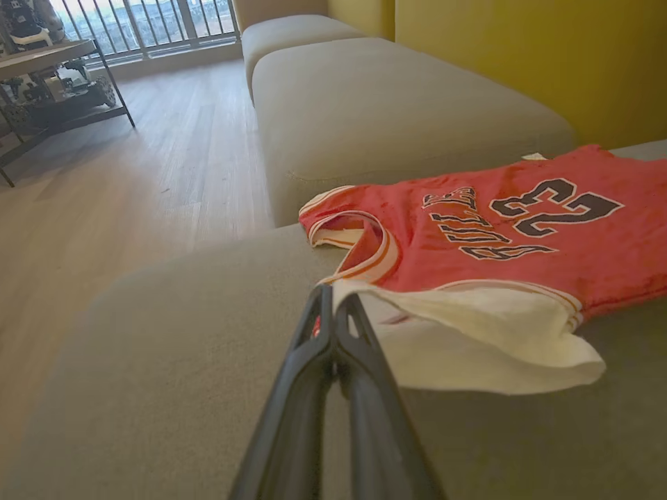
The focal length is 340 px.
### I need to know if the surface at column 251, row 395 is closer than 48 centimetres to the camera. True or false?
true

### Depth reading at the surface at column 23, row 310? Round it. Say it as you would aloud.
eighty-nine centimetres

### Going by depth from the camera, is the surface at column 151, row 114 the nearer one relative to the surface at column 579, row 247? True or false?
false

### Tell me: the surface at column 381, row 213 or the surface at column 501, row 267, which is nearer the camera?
the surface at column 501, row 267

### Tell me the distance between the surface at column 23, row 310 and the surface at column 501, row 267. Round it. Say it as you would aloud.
one hundred seventeen centimetres

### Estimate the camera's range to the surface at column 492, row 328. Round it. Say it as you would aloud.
thirteen centimetres

